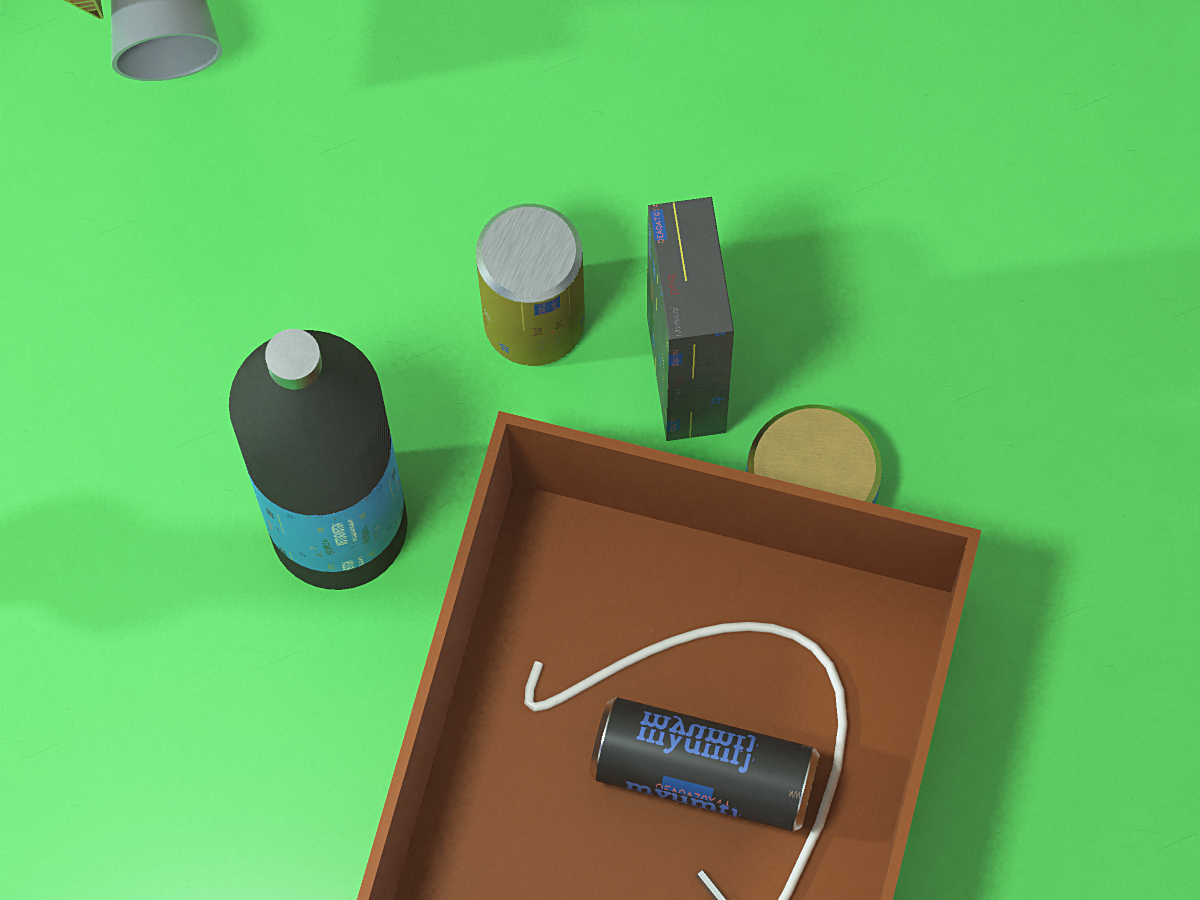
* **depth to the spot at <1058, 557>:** 2.2 m
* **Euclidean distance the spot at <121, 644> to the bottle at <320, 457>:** 0.3 m
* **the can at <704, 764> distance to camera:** 2.1 m
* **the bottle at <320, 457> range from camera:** 1.9 m
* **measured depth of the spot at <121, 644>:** 2.2 m
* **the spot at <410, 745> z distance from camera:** 2.0 m
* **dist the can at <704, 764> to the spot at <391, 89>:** 0.5 m
